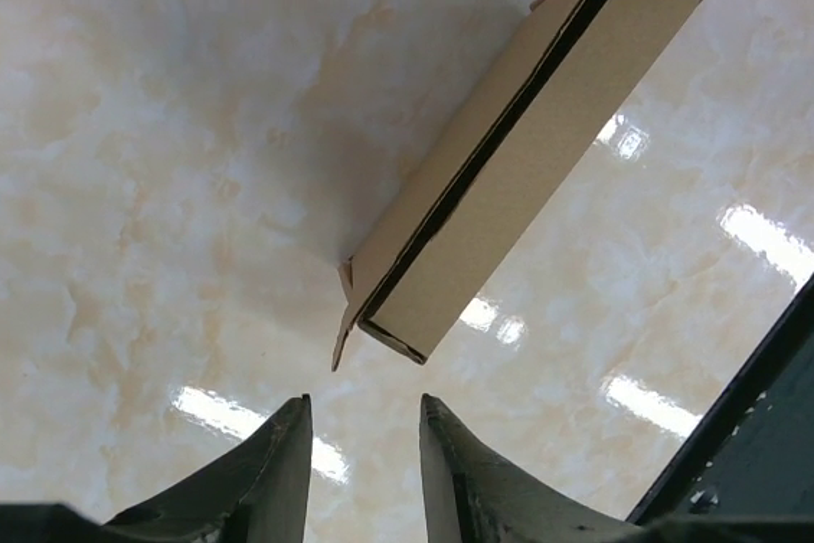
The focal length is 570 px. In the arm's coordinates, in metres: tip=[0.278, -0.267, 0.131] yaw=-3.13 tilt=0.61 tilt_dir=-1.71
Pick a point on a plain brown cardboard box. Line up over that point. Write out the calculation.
Plain brown cardboard box: pixel (585, 46)
Spot straight below the gripper: (340, 314)
Gap right in the image ≈ 0.063 m
Gap up in the image ≈ 0.094 m
Image right, in the arm's axes = (cos(yaw), sin(yaw)) = (cos(-3.13), sin(-3.13)) = (-1.000, -0.012)
Image up, in the arm's axes = (-sin(yaw), cos(yaw)) = (0.012, -1.000)
Move = gap right × image right + gap up × image up = 0.063 × (-1.000, -0.012) + 0.094 × (0.012, -1.000) = (-0.062, -0.095) m
New position = tip + move = (0.278, -0.267) + (-0.062, -0.095) = (0.216, -0.362) m
Distance to move = √((-0.062)² + (-0.095)²) = 0.113 m
Already lined up (within 0.02 m)? 0.113 ≥ 0.02, so no
